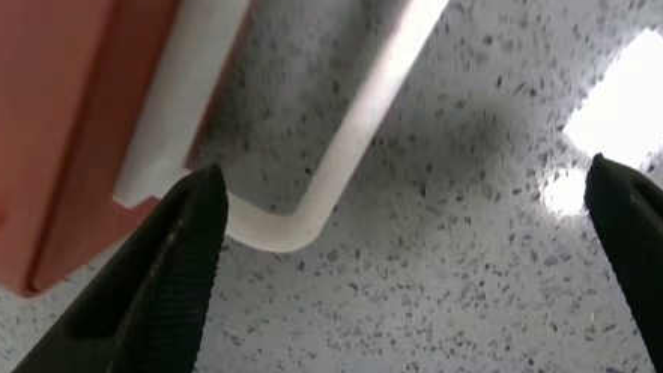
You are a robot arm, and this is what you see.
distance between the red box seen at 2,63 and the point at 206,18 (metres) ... 0.045
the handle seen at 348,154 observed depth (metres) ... 0.132
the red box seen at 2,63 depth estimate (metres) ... 0.111
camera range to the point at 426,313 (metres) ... 0.191
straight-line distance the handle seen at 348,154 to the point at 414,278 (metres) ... 0.077
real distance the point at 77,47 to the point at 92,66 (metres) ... 0.005
